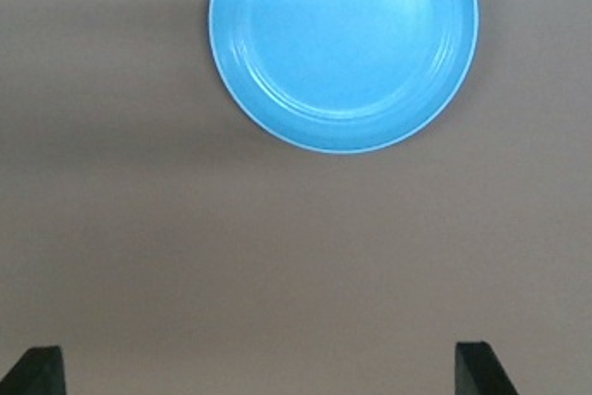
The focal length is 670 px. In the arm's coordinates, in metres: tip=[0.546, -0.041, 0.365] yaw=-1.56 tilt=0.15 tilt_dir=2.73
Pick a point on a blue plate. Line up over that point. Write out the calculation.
Blue plate: pixel (345, 0)
Where the gripper would land: (316, 70)
Error right in the picture: about 0.023 m
Error up in the picture: about 0.053 m
Picture right, in the arm's axes = (cos(yaw), sin(yaw)) = (cos(-1.56), sin(-1.56)) = (0.011, -1.000)
Picture up, in the arm's axes = (-sin(yaw), cos(yaw)) = (1.000, 0.011)
Move = error right * picture right + error up * picture up = 0.023 * (0.011, -1.000) + 0.053 * (1.000, 0.011) = (0.053, -0.022) m
New position = tip + move = (0.546, -0.041) + (0.053, -0.022) = (0.599, -0.063) m
Length of the move = sqrt(0.053^2 + (-0.022)^2) = 0.057 m
Lined up to begin with (within 0.02 m)? 0.057 >= 0.02, so no
